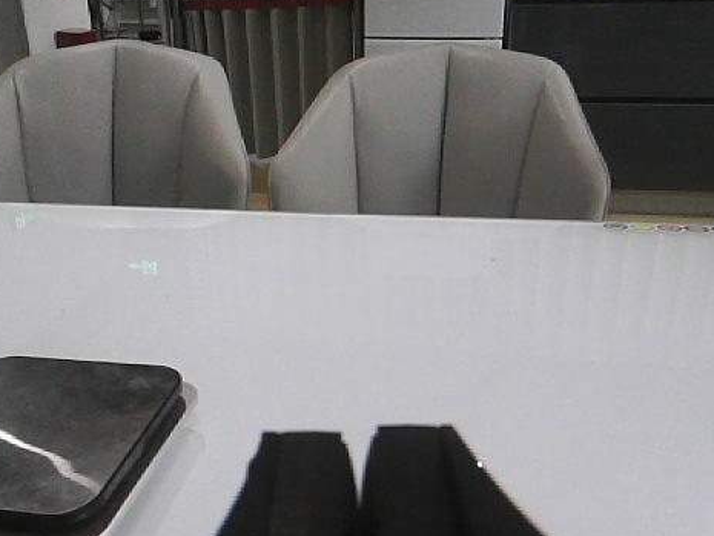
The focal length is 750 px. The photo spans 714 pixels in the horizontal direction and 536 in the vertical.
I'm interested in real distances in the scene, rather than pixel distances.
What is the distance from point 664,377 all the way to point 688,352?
48 mm

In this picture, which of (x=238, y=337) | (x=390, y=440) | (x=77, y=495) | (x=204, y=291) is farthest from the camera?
(x=204, y=291)

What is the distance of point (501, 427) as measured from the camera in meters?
0.48

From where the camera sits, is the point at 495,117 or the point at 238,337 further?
the point at 495,117

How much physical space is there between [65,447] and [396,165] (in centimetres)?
84.1

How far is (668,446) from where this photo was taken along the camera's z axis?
1.514 feet

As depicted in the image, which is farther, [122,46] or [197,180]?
[122,46]

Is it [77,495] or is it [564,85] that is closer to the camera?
[77,495]

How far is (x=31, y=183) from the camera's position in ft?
3.96

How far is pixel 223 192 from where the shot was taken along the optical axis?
43.99 inches

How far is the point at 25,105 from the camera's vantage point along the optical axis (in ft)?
3.93

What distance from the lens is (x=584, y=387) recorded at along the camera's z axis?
52.4 cm

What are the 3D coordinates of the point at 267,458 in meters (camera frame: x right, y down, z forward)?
(-0.013, 0.028, 0.113)

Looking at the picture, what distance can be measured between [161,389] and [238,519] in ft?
1.20

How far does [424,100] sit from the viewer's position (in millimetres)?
1170

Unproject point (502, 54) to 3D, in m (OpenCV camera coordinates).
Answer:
(0.220, -0.323, 1.157)

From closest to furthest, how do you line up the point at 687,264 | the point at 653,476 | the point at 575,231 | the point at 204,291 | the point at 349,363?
the point at 653,476, the point at 349,363, the point at 204,291, the point at 687,264, the point at 575,231

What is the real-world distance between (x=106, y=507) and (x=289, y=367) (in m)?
0.21

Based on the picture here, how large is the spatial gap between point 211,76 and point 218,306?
2.114 feet

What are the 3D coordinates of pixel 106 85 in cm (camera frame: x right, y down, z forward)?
(-40.7, -29.7, 123.0)

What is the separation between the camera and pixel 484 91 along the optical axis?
1.14 meters

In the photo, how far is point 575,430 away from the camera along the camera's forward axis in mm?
476

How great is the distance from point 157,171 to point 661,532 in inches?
38.65
